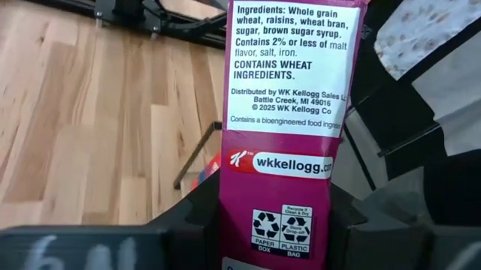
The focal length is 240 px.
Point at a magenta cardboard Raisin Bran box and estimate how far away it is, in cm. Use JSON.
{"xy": [293, 37], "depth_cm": 7.0}
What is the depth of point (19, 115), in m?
0.34
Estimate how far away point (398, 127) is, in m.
2.08
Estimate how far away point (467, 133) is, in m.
1.65
